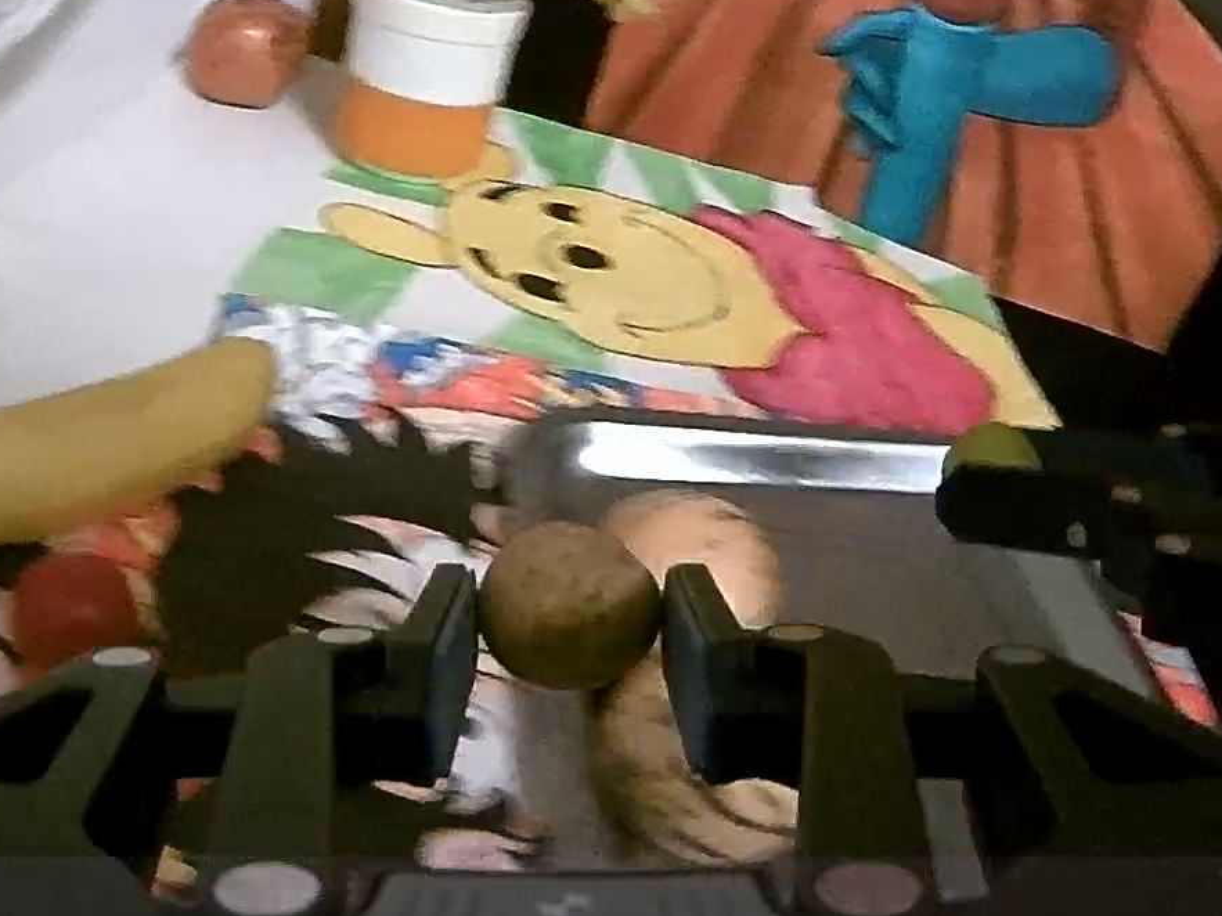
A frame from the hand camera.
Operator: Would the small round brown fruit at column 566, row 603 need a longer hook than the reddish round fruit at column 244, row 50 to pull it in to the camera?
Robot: no
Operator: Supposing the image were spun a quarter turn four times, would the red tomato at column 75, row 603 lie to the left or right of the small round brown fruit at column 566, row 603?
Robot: left
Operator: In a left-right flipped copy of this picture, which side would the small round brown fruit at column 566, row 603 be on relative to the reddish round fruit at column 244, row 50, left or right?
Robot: left
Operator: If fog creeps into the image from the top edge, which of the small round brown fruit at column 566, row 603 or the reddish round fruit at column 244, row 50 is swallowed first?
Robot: the reddish round fruit
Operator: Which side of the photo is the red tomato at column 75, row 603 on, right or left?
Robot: left
